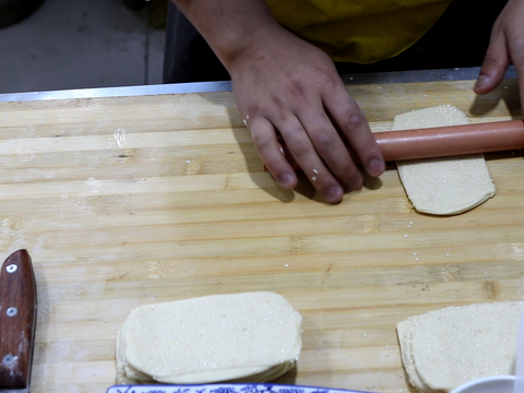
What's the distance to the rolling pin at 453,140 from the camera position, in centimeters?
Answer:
Looks like 79 centimeters.
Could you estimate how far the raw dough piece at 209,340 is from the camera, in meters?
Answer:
I'd say 0.67 meters.
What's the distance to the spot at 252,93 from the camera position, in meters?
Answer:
0.79 meters, roughly.
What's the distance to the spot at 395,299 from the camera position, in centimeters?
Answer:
73 centimeters or so.
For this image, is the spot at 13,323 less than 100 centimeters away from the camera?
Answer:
Yes
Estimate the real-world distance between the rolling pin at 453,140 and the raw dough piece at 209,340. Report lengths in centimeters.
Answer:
~32 centimeters
